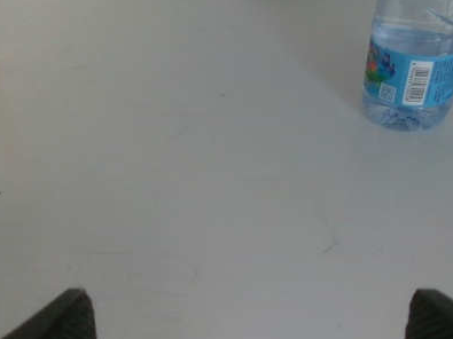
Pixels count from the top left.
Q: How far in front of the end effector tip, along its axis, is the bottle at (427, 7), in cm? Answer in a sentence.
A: Projected onto the approach axis, the distance from the fingertips to the bottle at (427, 7) comes to 23.4 centimeters.
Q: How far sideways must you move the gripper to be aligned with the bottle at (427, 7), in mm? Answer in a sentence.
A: To be in line with the bottle at (427, 7), the fingertips should slide 115 millimeters right.
